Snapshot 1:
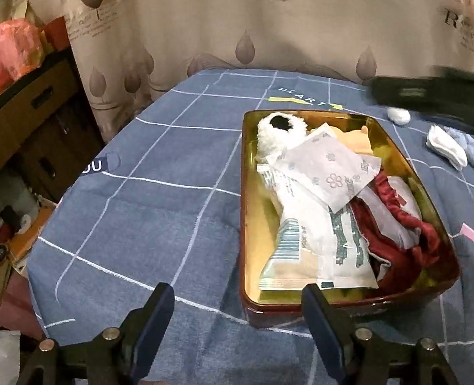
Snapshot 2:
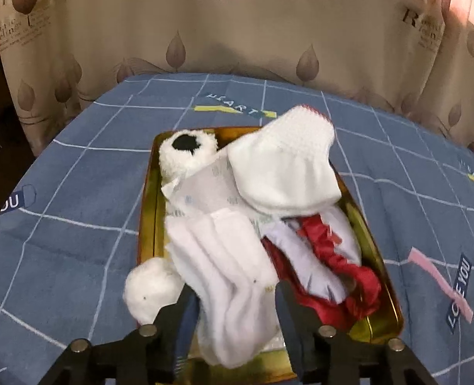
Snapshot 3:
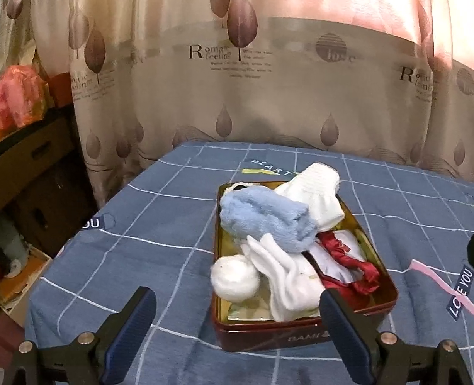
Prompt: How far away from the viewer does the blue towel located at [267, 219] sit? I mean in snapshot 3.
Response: ~229mm.

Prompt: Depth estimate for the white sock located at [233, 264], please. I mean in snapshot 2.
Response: ~109mm.

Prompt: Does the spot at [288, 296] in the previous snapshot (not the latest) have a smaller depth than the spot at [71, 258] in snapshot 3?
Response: Yes.

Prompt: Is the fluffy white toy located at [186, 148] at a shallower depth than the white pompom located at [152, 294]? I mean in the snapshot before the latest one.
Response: No.

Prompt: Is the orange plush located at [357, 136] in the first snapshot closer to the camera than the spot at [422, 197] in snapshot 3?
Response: Yes.

